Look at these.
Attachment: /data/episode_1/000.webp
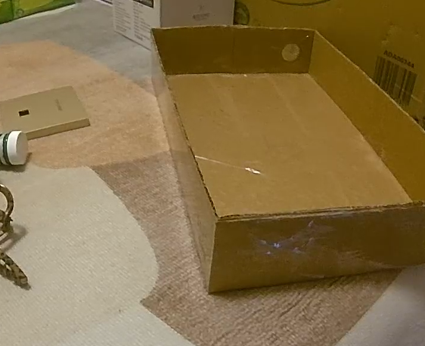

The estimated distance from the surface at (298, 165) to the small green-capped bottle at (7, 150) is 26.6 centimetres.
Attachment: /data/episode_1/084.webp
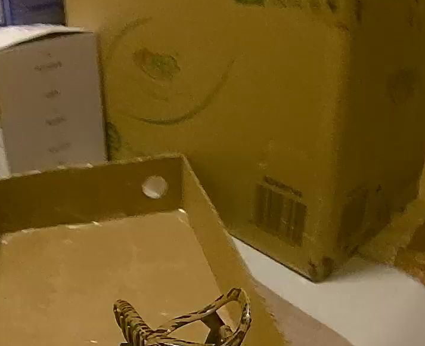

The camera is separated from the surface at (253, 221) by 41.2 centimetres.
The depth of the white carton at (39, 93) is 46.9 centimetres.
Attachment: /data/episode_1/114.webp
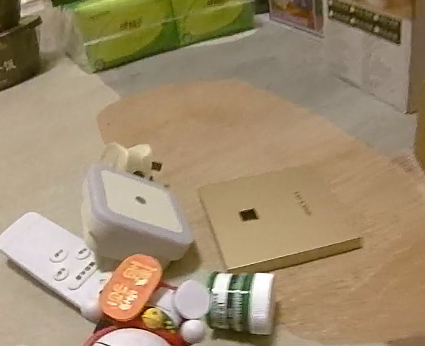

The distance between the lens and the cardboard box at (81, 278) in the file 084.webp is 37.0 centimetres.
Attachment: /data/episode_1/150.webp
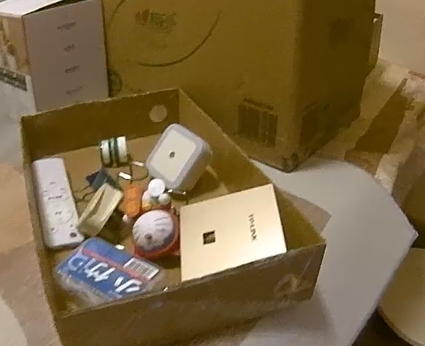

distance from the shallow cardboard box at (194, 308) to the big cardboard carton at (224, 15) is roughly 33.9 centimetres
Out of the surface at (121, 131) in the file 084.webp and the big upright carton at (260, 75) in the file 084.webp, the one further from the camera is the surface at (121, 131) in the file 084.webp.
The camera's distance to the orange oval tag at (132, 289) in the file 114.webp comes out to 17.4 centimetres.
